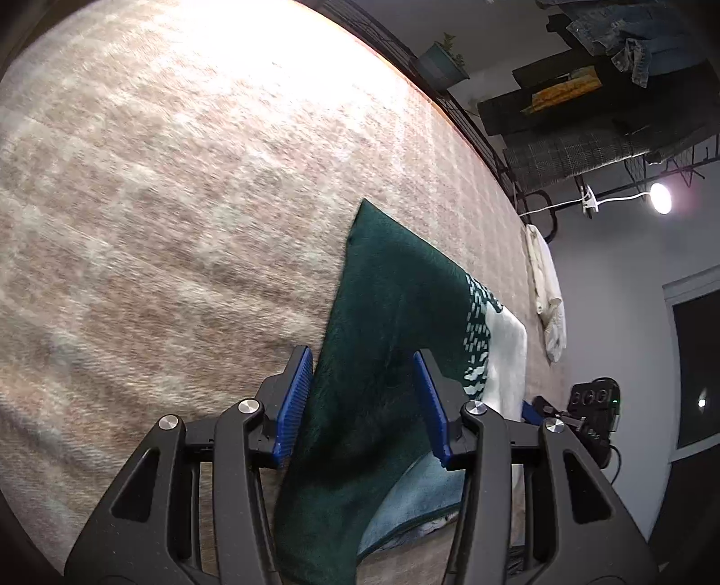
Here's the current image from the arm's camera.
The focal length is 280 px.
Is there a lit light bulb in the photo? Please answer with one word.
Yes
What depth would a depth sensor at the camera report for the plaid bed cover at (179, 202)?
102 mm
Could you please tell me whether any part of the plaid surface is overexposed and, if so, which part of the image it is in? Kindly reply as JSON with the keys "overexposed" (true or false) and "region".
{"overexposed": true, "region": "top left"}
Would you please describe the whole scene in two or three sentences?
A gripper with two dark fingers and blue inner pads is positioned over a dark green and white piece of fabric lying on a plaid cloth surface. In the background there are folded clothes on a dark rack, a small potted plant and a lit bulb on a white cord. A dark window is set in the pale wall on the right.
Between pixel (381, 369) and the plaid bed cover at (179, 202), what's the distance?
132 mm
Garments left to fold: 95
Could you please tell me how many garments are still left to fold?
95 garments
